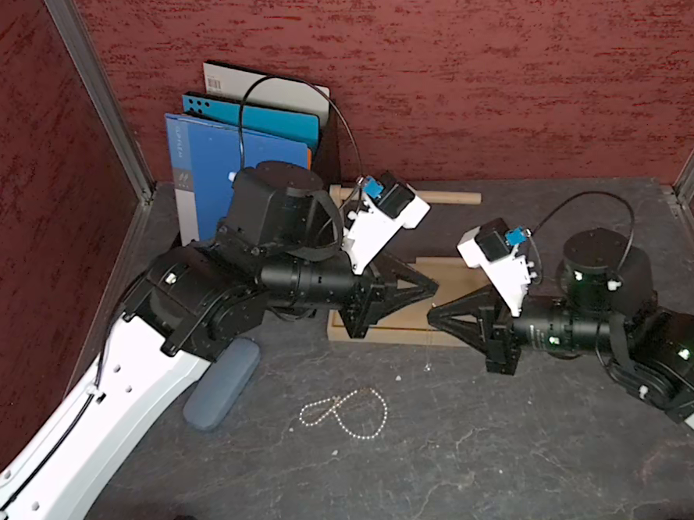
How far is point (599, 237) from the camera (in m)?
0.516
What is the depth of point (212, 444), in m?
0.879
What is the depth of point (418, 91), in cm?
107.9
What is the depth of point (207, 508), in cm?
82.1
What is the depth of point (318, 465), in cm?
85.8
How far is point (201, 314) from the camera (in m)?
0.412
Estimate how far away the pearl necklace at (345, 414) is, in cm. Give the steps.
Physical size: about 14.5 cm
Endpoints: (300, 414), (390, 414)
Apparent size = 390 - 300 = 90 px
Focal length: about 570 px
Distance = focal length * physical size / apparent size = 570 * 14.5 / 90 = 91.8 cm
